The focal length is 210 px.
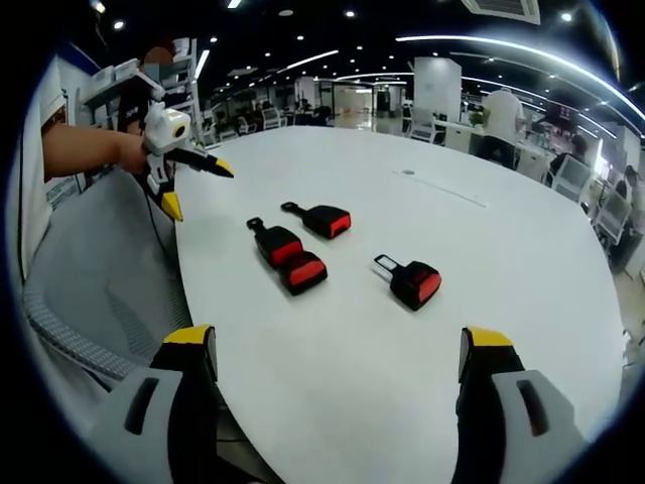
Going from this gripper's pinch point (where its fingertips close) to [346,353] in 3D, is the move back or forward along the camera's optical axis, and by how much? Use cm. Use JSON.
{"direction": "forward", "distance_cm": 6.7}

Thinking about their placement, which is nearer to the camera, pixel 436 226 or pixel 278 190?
pixel 436 226

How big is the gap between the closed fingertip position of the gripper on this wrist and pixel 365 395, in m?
0.087

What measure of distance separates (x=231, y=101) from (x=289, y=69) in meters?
1.990

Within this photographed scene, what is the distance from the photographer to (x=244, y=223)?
1.322 feet

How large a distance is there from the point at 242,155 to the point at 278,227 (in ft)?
2.512

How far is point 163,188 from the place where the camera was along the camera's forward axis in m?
0.258

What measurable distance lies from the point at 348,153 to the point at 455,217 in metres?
0.524

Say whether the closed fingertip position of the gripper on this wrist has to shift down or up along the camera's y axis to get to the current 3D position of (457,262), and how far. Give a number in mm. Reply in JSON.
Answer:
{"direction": "up", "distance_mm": 28}

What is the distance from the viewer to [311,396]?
0.509 ft

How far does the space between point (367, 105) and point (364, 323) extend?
20.920ft

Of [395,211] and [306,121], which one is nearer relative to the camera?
[395,211]

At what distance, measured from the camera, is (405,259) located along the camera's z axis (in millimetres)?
307

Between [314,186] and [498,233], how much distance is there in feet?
1.502

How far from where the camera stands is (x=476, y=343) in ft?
0.257

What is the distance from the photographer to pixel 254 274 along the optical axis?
0.289 metres

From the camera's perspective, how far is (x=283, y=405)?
0.146 meters

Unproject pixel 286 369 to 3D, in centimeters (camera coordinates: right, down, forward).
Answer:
(-4.0, 12.4, 17.8)

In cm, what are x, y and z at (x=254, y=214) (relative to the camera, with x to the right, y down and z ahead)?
(-15.6, -5.7, 43.0)

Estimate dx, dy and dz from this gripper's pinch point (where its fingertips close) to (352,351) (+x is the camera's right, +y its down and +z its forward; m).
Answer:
(0.020, 0.049, 0.069)

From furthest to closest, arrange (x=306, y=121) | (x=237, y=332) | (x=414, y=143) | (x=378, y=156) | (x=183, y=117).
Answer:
1. (x=306, y=121)
2. (x=414, y=143)
3. (x=378, y=156)
4. (x=183, y=117)
5. (x=237, y=332)

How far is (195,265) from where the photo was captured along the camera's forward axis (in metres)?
0.301

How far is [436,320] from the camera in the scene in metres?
0.215

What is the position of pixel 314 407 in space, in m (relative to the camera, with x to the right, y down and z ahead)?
(-0.012, 0.146, 0.146)

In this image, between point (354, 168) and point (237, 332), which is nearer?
point (237, 332)

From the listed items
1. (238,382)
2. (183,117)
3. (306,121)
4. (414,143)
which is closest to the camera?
(238,382)

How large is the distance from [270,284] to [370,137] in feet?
3.663
